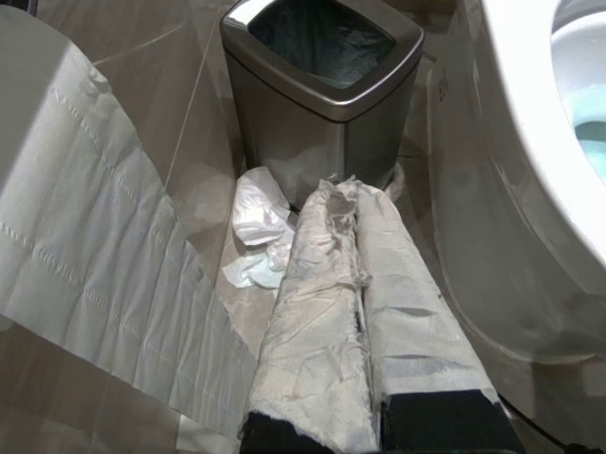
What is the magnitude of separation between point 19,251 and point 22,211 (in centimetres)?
1.2

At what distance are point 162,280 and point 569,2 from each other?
1.562ft

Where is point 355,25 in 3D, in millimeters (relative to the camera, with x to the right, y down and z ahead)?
(67, -262, 681)

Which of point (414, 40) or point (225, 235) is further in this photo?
point (225, 235)

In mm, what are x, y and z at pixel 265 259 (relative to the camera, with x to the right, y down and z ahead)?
(-57, 48, 792)

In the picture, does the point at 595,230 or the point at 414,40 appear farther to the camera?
the point at 414,40

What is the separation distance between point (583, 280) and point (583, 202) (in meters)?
0.055

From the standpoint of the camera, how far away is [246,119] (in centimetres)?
73.0

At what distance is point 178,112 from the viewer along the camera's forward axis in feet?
1.907

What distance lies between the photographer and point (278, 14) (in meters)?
0.687

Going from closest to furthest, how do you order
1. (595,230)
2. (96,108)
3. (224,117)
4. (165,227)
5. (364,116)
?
(96,108), (165,227), (595,230), (364,116), (224,117)

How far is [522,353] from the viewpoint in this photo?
28.77 inches

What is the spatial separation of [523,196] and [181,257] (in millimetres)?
265

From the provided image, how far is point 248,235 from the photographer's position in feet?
2.624

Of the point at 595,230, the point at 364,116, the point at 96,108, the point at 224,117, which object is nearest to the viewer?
the point at 96,108

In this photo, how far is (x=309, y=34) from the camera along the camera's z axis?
72.3 cm

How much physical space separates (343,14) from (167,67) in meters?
0.260

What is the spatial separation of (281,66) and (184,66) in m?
0.110

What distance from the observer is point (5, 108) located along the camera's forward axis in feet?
0.539

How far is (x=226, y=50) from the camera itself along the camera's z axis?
0.650m

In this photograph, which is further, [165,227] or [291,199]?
[291,199]

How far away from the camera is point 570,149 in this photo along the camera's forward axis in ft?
1.304

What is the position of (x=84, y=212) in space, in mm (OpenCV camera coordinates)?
(-83, -6, 198)
